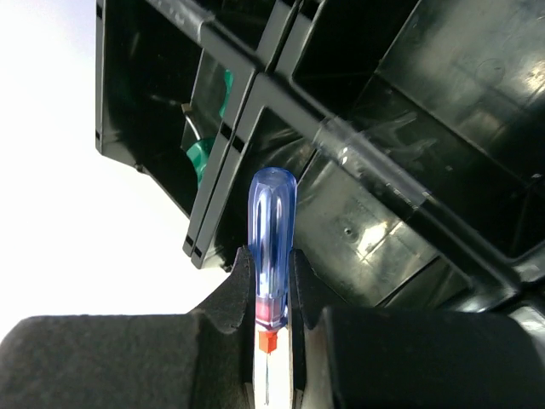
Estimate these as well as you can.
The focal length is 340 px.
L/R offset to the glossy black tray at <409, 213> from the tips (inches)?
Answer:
1.9in to the right
